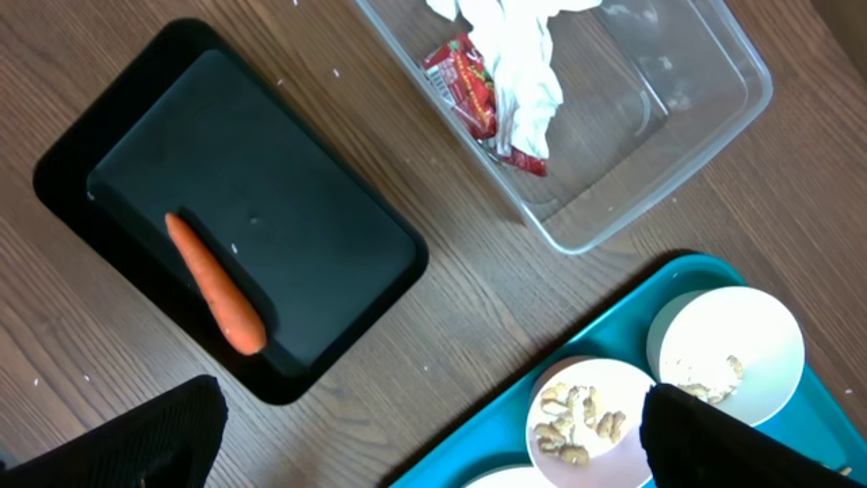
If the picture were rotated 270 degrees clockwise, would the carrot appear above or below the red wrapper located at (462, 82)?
below

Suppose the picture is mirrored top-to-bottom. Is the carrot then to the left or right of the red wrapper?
left

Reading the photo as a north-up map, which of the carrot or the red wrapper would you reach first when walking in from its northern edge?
the red wrapper

